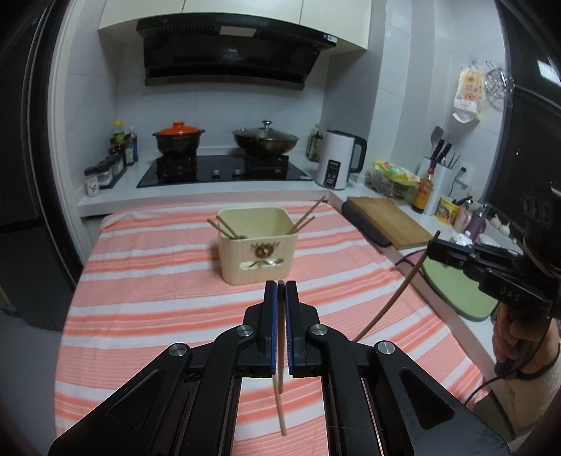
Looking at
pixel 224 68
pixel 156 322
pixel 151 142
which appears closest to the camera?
pixel 156 322

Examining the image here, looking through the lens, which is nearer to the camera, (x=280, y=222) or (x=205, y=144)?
(x=280, y=222)

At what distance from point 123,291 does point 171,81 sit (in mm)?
1091

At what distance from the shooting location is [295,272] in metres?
0.52

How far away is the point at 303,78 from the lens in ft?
3.25

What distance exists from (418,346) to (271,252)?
0.39m

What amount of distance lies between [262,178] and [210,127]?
54.0 cm

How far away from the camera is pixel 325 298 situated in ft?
1.51

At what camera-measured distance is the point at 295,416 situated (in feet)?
0.79

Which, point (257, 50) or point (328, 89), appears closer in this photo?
point (257, 50)

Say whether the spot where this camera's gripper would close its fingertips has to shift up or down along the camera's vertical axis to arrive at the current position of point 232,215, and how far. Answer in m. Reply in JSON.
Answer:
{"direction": "up", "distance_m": 0.074}

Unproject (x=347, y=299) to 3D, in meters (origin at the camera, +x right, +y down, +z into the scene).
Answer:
(0.158, 0.154, 0.464)

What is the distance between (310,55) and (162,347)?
1291mm

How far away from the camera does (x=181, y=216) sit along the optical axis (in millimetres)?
649

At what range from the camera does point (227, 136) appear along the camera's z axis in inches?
45.67

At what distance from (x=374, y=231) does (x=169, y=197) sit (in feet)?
2.25

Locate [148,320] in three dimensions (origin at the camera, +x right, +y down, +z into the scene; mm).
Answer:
(-252, 172, 341)

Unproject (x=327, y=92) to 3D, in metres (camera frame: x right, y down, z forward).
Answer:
(0.308, -0.877, 1.130)

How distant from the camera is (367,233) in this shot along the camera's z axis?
666 mm

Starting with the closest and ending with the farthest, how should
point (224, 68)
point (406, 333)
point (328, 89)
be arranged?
point (406, 333) → point (224, 68) → point (328, 89)

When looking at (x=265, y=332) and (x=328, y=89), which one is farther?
(x=328, y=89)

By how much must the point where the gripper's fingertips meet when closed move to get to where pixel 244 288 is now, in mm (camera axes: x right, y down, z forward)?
(-73, 88, 330)

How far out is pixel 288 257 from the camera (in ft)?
1.54

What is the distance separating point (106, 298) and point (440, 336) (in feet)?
2.52

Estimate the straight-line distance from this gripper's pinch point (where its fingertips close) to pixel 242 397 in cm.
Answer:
26.2

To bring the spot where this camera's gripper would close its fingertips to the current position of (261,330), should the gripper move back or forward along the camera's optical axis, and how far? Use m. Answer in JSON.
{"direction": "back", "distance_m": 0.050}

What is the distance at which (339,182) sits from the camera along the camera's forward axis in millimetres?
872
